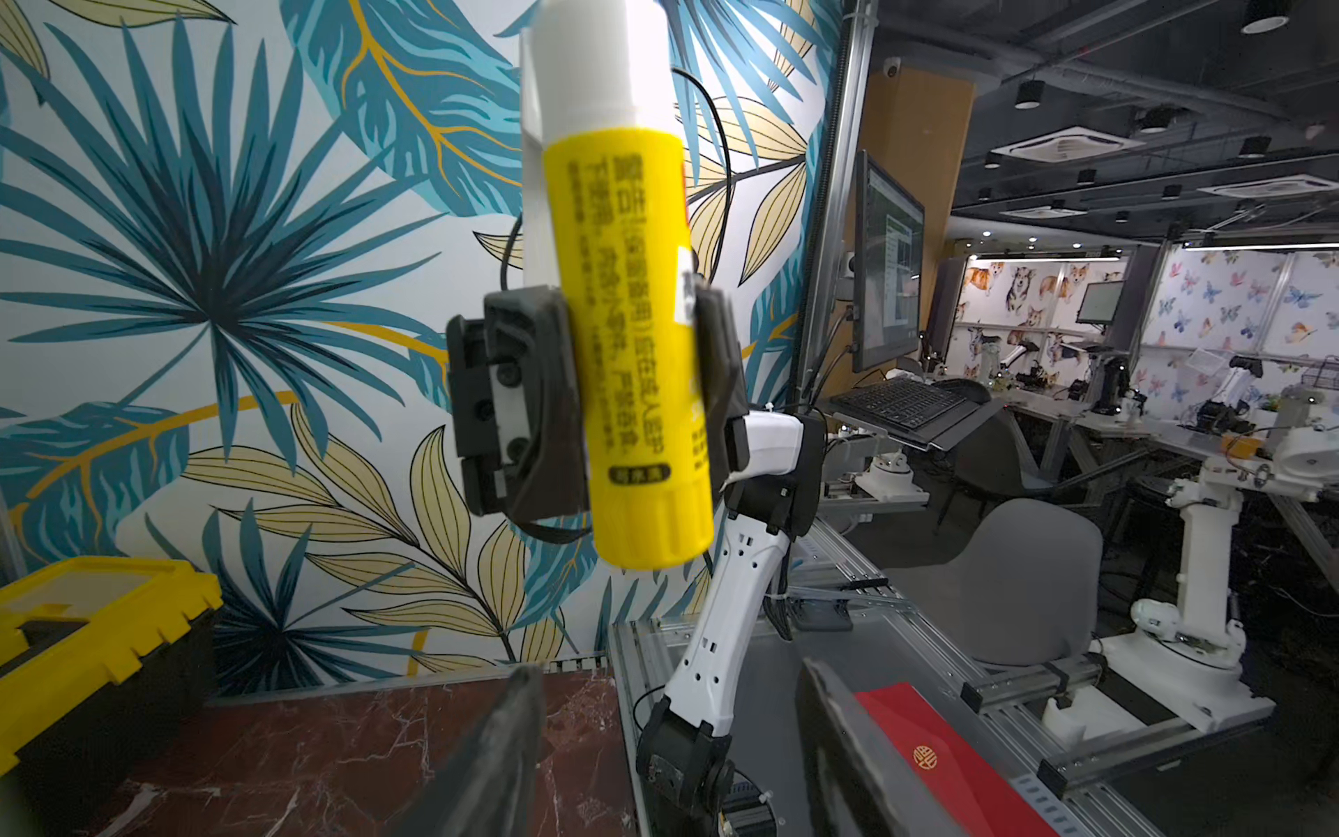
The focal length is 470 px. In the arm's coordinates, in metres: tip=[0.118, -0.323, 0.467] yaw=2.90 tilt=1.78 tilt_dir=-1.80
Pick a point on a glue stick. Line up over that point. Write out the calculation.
Glue stick: at (630, 348)
Spot straight below the gripper: (668, 682)
Offset right in the picture ≈ -0.010 m
Offset up in the picture ≈ -0.004 m
Picture right, in the arm's axes = (cos(yaw), sin(yaw)) = (cos(2.90), sin(2.90)) = (-0.971, 0.239)
Picture up, in the arm's axes = (-sin(yaw), cos(yaw)) = (-0.239, -0.971)
Move = offset right · picture right + offset up · picture up = -0.010 · (-0.971, 0.239) + (-0.004) · (-0.239, -0.971) = (0.011, 0.001) m
Goal = tip + move = (0.118, -0.323) + (0.011, 0.001) = (0.129, -0.322) m
Distance to move = √(0.011² + 0.001²) = 0.011 m
Lined up already (within 0.02 m)? 0.011 < 0.02, so yes
